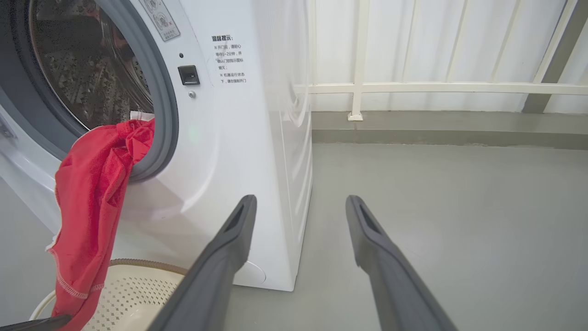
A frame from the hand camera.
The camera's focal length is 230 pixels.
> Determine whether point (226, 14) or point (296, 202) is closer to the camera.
Point (226, 14)
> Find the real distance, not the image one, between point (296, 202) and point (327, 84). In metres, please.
About 0.827 m
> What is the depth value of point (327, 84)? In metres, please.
About 1.089 m
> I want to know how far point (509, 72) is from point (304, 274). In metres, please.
About 1.266 m
